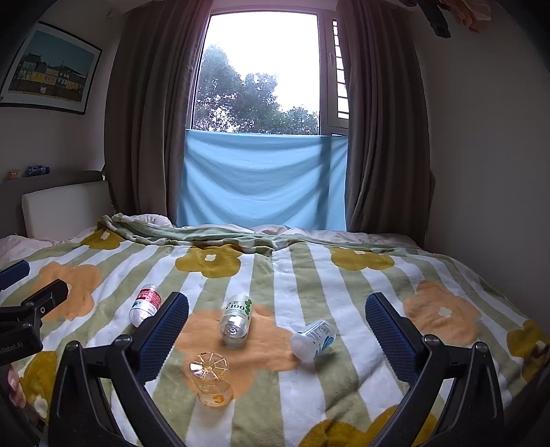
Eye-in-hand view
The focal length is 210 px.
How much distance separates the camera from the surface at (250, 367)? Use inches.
12.9 in.
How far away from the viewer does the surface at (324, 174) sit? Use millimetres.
1290 mm.
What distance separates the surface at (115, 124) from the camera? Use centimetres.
93.3 cm.
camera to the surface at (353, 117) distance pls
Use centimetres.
103.9 cm.
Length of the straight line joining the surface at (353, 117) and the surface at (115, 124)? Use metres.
1.492 m.
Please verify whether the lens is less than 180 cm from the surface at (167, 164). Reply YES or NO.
YES.
